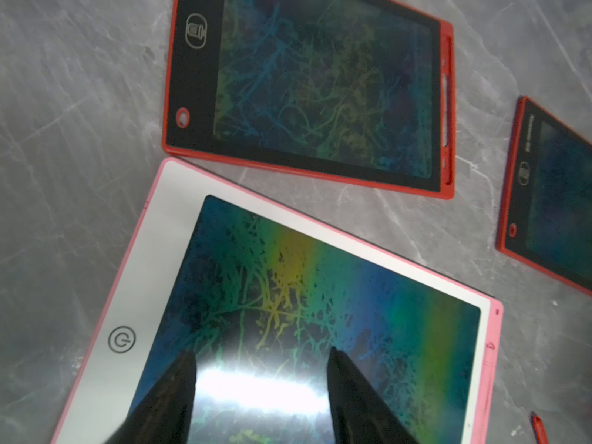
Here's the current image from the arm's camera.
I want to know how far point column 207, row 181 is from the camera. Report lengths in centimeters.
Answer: 14.4 cm
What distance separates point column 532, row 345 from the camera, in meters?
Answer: 0.240 m
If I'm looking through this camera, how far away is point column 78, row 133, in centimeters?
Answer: 12.2 cm
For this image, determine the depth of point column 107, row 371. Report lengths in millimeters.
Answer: 118 mm
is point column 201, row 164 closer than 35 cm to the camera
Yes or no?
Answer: yes
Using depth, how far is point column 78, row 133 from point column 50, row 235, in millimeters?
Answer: 53 mm
